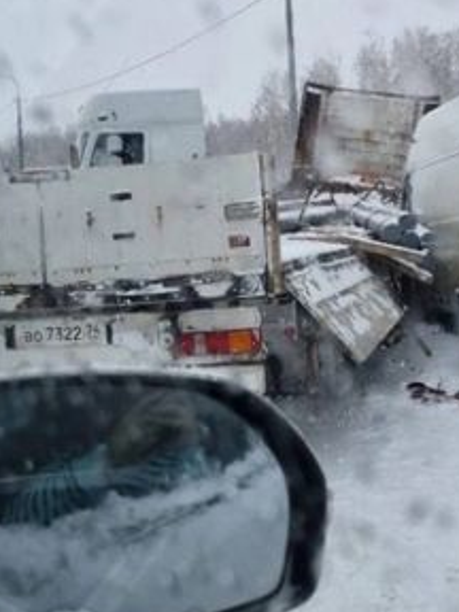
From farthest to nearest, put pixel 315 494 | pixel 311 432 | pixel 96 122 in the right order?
pixel 96 122
pixel 311 432
pixel 315 494

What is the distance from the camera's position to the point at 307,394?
7460mm

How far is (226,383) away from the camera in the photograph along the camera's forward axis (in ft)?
4.59

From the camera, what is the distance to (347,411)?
27.4ft

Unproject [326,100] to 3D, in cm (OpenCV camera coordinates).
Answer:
(113, -241, 1279)

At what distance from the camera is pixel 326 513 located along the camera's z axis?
4.78 ft

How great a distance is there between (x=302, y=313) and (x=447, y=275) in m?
7.39

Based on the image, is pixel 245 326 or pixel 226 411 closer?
pixel 226 411

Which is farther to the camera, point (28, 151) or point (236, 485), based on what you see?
point (28, 151)

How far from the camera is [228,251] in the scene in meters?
6.17

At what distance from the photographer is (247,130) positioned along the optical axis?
7764 mm

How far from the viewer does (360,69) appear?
14250 millimetres

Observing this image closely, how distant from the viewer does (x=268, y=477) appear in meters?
1.49

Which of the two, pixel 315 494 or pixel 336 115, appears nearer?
pixel 315 494

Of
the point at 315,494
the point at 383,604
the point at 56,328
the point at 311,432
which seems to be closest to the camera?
the point at 315,494

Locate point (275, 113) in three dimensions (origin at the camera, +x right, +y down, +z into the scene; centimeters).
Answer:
(39, -166, 942)

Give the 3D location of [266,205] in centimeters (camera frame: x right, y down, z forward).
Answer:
(21, -57, 621)

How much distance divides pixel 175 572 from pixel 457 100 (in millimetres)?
12192

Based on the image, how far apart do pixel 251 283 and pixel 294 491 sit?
15.6 ft

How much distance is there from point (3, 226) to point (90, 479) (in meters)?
4.80

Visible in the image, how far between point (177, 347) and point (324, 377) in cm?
180

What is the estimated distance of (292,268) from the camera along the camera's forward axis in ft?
22.7

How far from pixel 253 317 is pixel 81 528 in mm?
4652
